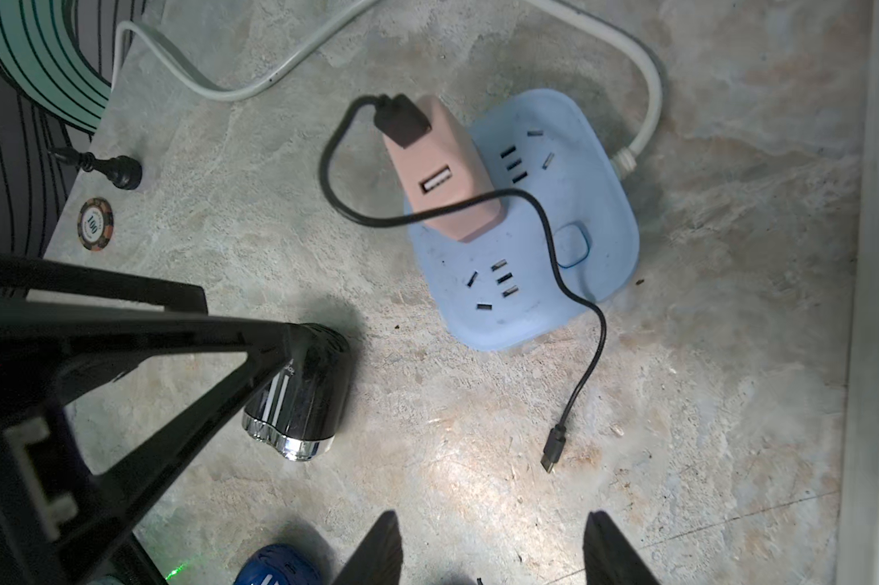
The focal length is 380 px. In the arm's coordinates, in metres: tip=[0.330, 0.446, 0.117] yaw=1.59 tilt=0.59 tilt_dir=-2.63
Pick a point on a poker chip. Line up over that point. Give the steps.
Poker chip: pixel (94, 219)
Where the gripper would land: (550, 435)
Gap right in the image ≈ -0.380 m
Gap up in the image ≈ 0.137 m
Image right, in the arm's axes = (cos(yaw), sin(yaw)) = (cos(1.59), sin(1.59)) = (-0.019, 1.000)
Image up, in the arm's axes = (-sin(yaw), cos(yaw)) = (-1.000, -0.019)
Move = gap right × image right + gap up × image up = -0.380 × (-0.019, 1.000) + 0.137 × (-1.000, -0.019) = (-0.130, -0.383) m
New position = tip + move = (0.330, 0.446) + (-0.130, -0.383) = (0.200, 0.063) m
Length of the move = √((-0.130)² + (-0.383)²) = 0.404 m
Lined up already (within 0.02 m)? 0.404 ≥ 0.02, so no
